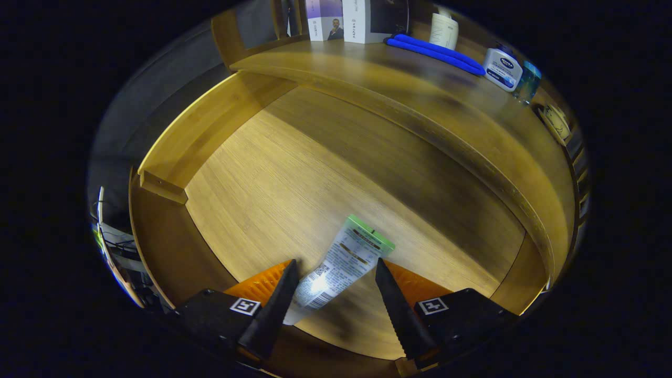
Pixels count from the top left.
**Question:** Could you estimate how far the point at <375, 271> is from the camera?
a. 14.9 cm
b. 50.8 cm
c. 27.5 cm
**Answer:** a

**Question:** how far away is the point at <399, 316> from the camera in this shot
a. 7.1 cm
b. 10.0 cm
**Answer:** a

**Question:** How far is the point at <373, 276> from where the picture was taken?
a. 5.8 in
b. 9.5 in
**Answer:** a

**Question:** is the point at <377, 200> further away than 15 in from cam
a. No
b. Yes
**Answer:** a

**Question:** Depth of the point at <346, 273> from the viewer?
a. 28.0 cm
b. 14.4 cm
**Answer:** b

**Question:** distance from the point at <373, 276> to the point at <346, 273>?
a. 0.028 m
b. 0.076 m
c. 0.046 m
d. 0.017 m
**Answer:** a

